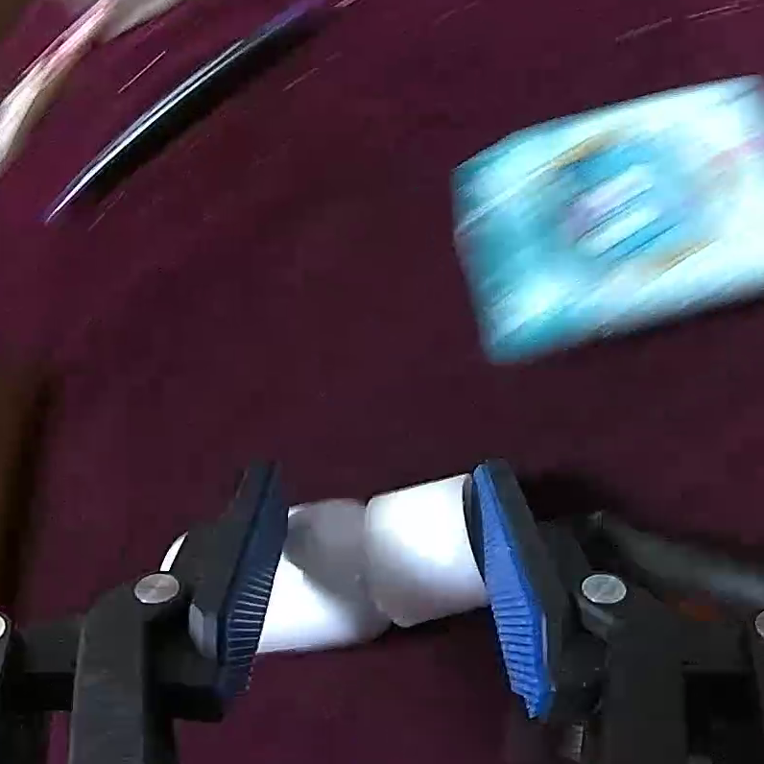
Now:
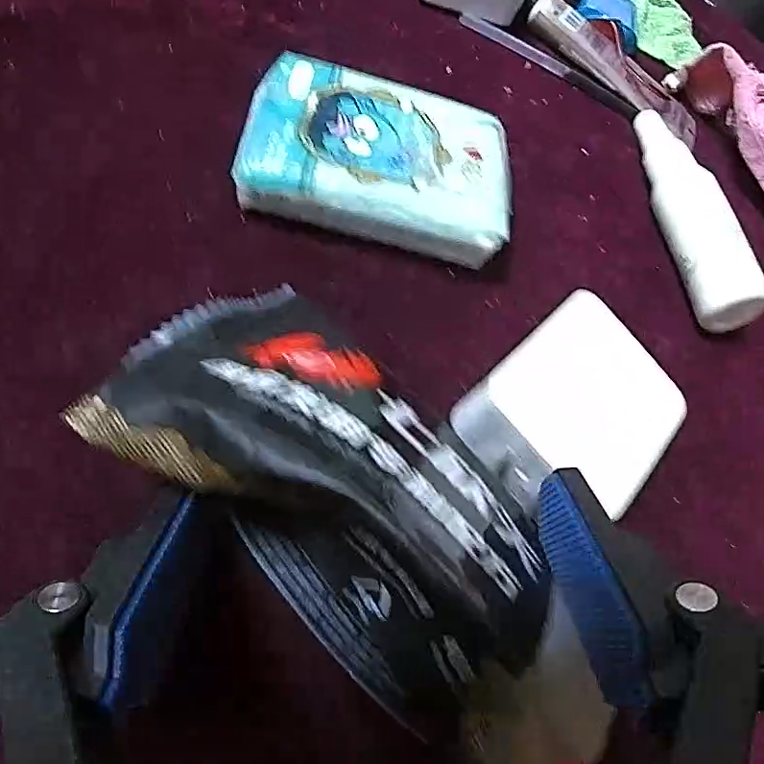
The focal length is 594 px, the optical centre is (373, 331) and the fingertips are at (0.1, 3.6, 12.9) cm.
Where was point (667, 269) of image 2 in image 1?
out of view
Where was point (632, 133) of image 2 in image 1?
out of view
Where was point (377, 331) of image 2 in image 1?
[730, 420]
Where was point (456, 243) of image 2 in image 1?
out of view
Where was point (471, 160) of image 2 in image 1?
[760, 156]
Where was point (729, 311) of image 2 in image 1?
out of view
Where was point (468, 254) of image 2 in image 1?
out of view
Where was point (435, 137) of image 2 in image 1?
[705, 152]
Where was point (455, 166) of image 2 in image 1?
[749, 177]
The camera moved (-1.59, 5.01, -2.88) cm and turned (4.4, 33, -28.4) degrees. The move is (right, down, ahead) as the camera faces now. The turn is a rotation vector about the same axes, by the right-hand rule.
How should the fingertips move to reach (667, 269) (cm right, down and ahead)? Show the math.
In image 1: out of view, so can't triangulate
Estimated depth ≈ 20.1 cm
Right of the camera ≈ 10.9 cm
Down from the camera ≈ -2.3 cm
From the fingertips = (right, down, depth) - fingertips = (10.9, -2.3, 20.1) - (0.1, 3.6, 12.9) = (10.8, -5.9, 7.2) cm
Between the fingers? no
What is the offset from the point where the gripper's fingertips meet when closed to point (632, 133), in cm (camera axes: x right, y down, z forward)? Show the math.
In image 1: out of view, so can't triangulate
Estimated depth ≈ 23.8 cm
Right of the camera ≈ 11.6 cm
Down from the camera ≈ -8.9 cm
From the fingertips = (right, down, depth) - fingertips = (11.6, -8.9, 23.8) - (0.1, 3.6, 12.9) = (11.5, -12.5, 10.9) cm
Between the fingers? no
